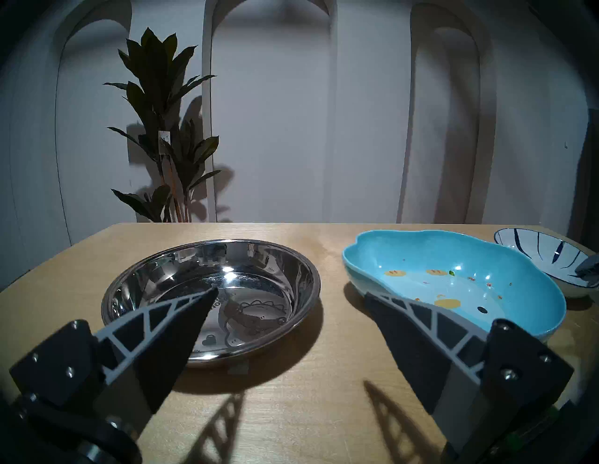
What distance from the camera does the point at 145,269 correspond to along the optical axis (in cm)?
22.8

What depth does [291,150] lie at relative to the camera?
157.4cm

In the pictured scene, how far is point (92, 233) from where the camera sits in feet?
5.232

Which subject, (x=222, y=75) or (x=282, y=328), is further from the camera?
(x=222, y=75)

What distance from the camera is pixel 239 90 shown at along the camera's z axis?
56.40 inches

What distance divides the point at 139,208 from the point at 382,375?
1399mm

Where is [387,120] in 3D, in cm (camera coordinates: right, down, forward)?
(58.9, -71.1, 139.5)

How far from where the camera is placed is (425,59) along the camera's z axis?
1464 mm

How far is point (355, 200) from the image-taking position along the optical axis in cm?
154.4

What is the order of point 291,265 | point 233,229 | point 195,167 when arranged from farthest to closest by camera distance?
point 195,167
point 233,229
point 291,265

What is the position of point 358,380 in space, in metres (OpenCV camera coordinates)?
(0.045, 0.108, 0.153)

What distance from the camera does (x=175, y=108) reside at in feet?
4.092

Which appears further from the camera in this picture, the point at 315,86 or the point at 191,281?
the point at 315,86

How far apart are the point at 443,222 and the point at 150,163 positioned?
2.262 m

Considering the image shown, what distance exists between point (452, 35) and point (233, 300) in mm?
2402

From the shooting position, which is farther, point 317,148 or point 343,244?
point 317,148

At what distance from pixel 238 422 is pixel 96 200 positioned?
6.813 feet

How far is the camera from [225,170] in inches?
62.31

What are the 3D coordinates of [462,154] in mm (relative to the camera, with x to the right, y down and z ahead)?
(1365, -624, 1696)

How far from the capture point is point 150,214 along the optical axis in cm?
119.8

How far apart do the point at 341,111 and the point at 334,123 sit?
0.085 m

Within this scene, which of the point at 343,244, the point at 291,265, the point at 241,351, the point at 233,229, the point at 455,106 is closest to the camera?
the point at 241,351

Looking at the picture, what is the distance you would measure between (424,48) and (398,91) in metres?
0.583
